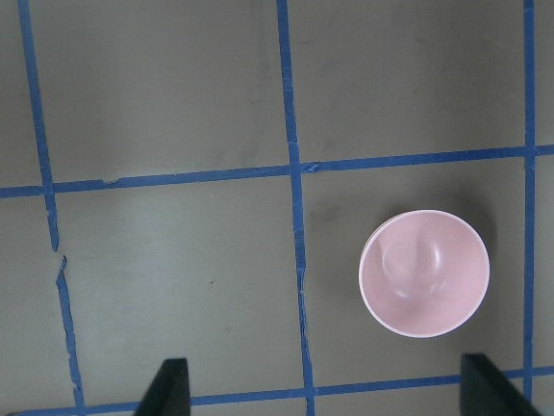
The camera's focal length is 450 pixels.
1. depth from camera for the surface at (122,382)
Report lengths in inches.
about 18.9 inches
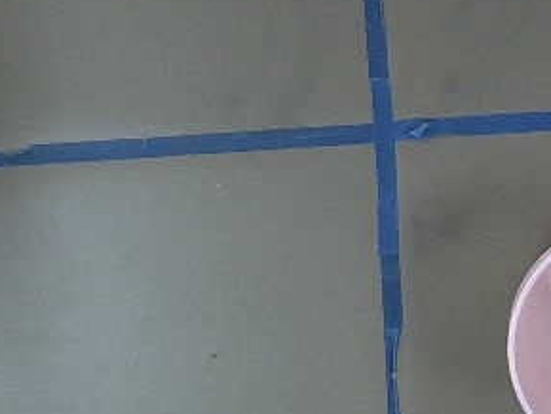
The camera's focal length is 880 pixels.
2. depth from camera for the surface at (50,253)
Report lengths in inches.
about 18.2 inches
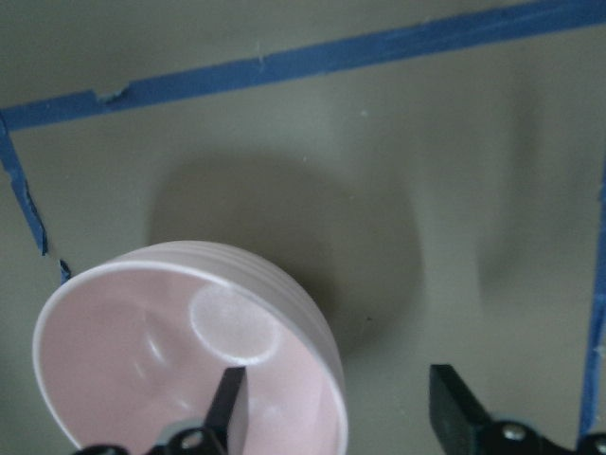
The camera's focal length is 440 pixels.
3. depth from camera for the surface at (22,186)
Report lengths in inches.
about 8.0 inches
